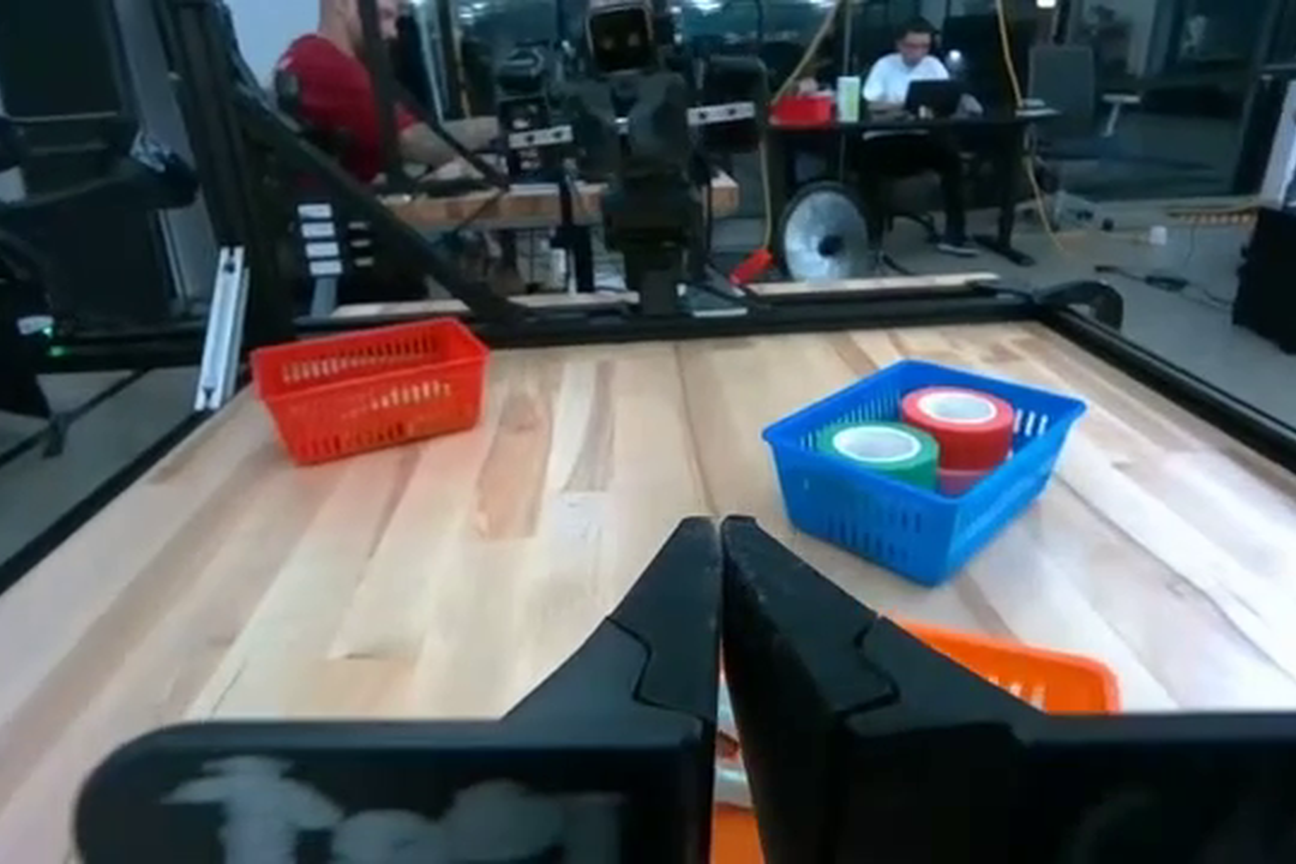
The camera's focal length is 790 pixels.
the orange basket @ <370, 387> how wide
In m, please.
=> About 0.142 metres.
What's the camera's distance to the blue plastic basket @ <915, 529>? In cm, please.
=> About 36.7 centimetres.
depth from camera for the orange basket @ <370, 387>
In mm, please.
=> About 523 millimetres.
